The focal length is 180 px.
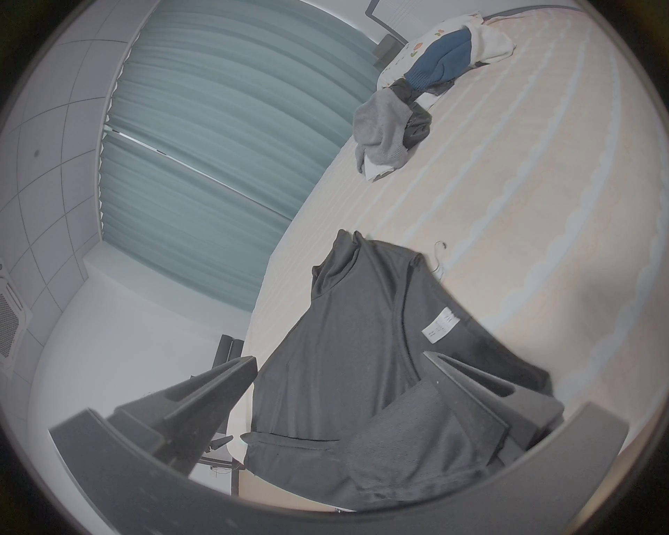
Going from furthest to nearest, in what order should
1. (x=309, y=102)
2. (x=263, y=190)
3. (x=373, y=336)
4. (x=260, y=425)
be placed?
(x=263, y=190), (x=309, y=102), (x=260, y=425), (x=373, y=336)

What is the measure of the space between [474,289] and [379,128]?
1.111 feet

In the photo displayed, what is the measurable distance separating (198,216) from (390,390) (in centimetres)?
207.6

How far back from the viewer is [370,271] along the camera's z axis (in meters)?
0.267

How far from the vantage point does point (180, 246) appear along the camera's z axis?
1.666 metres

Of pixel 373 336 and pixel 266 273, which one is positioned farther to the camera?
pixel 266 273

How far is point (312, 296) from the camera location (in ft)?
1.273

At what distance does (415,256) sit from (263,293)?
40.14 inches

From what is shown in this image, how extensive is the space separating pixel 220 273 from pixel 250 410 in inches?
77.17

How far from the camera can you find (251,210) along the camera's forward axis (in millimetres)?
1570

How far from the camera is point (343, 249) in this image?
1.214 ft

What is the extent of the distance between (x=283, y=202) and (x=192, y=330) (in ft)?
6.348

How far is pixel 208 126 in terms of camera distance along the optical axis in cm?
104.0

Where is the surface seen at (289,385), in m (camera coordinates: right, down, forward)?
(-0.088, 0.234, 0.313)

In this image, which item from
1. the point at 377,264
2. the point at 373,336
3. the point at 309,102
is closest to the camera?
the point at 373,336

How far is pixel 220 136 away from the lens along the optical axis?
111.4cm

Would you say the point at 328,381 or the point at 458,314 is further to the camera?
the point at 328,381

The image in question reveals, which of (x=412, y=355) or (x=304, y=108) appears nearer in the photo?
(x=412, y=355)

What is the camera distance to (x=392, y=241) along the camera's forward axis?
0.260 m

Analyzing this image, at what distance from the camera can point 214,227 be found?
1.626 meters

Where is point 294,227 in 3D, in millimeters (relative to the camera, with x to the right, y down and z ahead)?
(-250, -254, 1124)

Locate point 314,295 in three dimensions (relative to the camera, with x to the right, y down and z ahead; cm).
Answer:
(-4.2, 5.9, 38.2)

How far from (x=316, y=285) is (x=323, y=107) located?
4.767 feet
